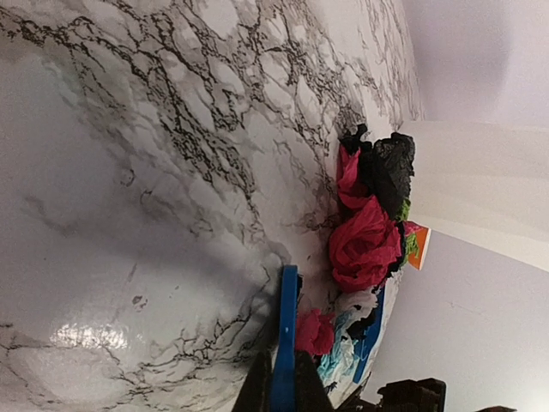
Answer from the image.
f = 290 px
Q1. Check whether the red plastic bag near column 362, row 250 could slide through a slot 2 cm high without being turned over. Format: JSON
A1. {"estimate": false}

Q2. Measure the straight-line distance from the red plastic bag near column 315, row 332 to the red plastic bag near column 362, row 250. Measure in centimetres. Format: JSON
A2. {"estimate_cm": 8.5}

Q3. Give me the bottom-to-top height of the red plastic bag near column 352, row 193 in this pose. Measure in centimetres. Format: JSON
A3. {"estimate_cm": 2.1}

